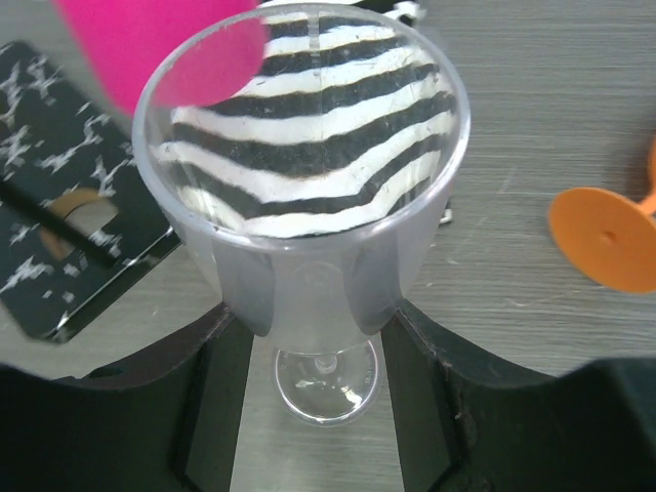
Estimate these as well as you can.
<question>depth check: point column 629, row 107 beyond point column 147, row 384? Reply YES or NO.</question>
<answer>YES.</answer>
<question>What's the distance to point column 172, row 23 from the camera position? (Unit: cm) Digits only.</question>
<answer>14.5</answer>
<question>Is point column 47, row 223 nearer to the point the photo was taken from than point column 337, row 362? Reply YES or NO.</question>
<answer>YES.</answer>
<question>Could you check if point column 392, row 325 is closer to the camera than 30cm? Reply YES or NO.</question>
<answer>YES.</answer>
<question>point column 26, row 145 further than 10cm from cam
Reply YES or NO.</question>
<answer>YES.</answer>
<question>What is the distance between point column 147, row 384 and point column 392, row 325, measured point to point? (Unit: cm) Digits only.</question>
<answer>8.1</answer>
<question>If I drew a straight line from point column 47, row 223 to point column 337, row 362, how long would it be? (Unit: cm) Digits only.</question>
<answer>18.2</answer>
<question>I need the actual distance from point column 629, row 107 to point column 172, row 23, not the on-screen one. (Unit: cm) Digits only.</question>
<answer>35.3</answer>
